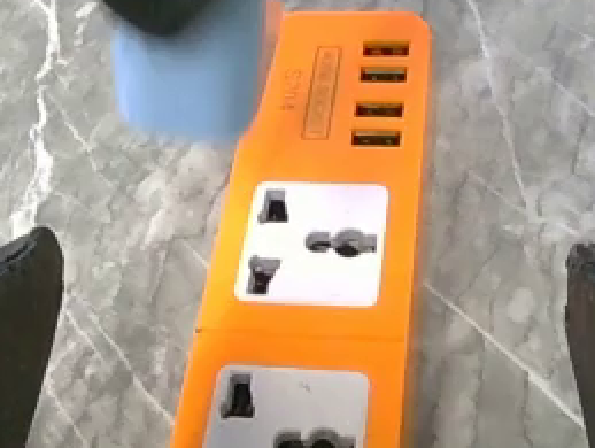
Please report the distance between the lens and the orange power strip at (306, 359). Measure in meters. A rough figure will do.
~0.20 meters
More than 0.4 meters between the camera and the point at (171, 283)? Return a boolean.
false
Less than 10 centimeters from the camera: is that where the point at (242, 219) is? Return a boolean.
false
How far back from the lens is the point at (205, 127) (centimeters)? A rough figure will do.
~16 centimeters
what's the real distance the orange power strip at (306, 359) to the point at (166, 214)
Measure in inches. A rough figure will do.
~3 inches
